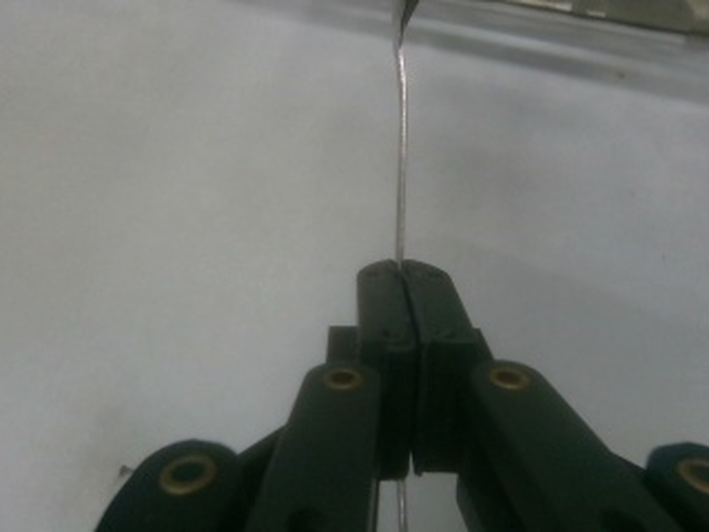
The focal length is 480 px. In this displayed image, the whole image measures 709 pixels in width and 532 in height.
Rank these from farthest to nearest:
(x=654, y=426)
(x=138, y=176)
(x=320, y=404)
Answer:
(x=138, y=176) > (x=654, y=426) > (x=320, y=404)

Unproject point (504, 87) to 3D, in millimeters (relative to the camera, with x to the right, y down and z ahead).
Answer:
(51, -61, 165)

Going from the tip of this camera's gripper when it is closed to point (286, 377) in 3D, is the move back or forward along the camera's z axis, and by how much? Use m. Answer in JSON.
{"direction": "forward", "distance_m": 0.034}

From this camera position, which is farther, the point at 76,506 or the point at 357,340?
the point at 76,506

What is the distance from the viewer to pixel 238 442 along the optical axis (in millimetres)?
143

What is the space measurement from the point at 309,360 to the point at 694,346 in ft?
0.35

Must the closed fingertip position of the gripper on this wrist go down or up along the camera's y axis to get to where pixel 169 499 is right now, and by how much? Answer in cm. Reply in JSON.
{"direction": "down", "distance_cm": 1.7}

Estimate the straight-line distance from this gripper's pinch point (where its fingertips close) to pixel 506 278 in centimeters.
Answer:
4.9

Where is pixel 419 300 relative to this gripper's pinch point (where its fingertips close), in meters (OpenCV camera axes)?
(0.003, -0.002, -0.020)

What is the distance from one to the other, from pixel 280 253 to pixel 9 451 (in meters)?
0.11

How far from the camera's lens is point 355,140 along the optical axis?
0.17 metres

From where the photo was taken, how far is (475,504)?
0.07 meters

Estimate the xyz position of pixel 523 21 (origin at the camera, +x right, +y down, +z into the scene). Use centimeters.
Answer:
(6.0, -8.7, 17.1)

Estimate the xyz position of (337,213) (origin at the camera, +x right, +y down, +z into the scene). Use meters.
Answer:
(-0.006, -0.017, 0.161)

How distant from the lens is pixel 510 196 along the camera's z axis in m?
0.15

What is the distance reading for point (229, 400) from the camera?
0.15 metres

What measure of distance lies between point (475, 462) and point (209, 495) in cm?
3.7

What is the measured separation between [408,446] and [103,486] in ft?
0.37

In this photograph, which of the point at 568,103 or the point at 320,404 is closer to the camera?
the point at 320,404

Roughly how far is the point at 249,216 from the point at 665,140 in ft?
0.45

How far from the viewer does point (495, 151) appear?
158mm

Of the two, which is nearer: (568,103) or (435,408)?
(435,408)

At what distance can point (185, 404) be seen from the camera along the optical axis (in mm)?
149

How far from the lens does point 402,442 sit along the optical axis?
7.9 cm

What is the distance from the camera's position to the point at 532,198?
0.15 metres

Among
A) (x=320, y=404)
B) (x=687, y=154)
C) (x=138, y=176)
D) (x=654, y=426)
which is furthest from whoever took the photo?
(x=138, y=176)

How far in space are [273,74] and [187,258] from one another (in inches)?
3.07
